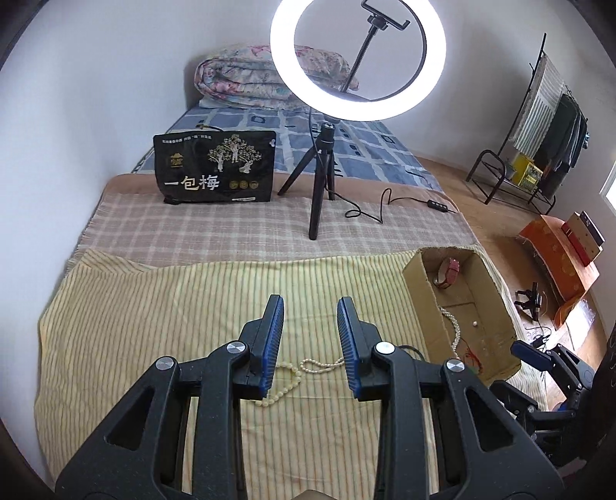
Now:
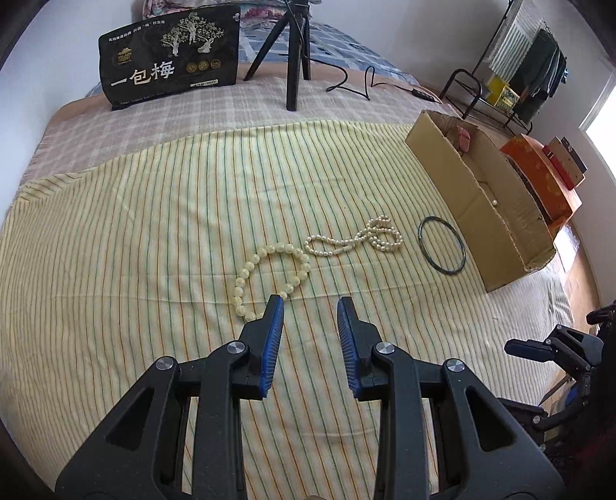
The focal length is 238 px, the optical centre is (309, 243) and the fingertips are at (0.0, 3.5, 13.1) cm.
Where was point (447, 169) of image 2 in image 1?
[426, 307]
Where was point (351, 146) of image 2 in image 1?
[352, 283]
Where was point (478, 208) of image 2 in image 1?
[442, 342]
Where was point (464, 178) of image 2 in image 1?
[436, 318]
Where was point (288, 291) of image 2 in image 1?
[284, 391]
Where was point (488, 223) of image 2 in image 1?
[447, 355]
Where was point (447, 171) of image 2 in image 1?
[426, 308]
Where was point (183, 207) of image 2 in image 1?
[223, 324]
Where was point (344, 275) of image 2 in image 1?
[322, 386]
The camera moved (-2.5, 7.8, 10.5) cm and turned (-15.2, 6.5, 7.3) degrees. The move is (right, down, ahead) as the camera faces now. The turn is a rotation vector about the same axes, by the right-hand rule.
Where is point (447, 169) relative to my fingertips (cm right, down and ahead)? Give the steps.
In image 1: (426, 307)
Lens distortion: too large to triangulate
Depth ≈ 24.9 cm
Right of the camera ≈ 17.2 cm
Down from the camera ≈ -9.1 cm
Offset = (right, down, depth) − fingertips = (17.2, -9.1, 24.9) − (0.0, 3.5, 13.1) = (17.2, -12.6, 11.8) cm
Between the fingers? no
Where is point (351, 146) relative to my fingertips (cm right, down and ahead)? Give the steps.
In image 1: (352, 283)
Lens distortion: too large to triangulate
Depth ≈ 27.6 cm
Right of the camera ≈ 5.3 cm
Down from the camera ≈ -12.1 cm
Offset = (right, down, depth) − fingertips = (5.3, -12.1, 27.6) − (0.0, 3.5, 13.1) = (5.3, -15.6, 14.5) cm
Between the fingers? no
